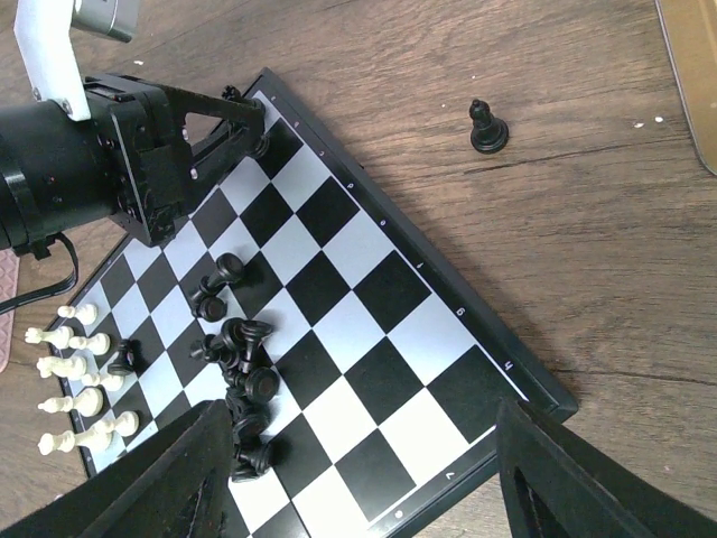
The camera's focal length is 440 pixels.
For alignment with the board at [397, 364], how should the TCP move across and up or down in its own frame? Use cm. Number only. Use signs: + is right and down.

[1.7, 6.2]

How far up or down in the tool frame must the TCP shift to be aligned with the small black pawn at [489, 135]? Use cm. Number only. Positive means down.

-3.9

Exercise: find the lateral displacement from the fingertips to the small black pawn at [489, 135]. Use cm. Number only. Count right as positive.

6.4

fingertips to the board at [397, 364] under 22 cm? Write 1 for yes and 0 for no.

1

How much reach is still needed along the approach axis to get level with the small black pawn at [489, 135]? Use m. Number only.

0.159

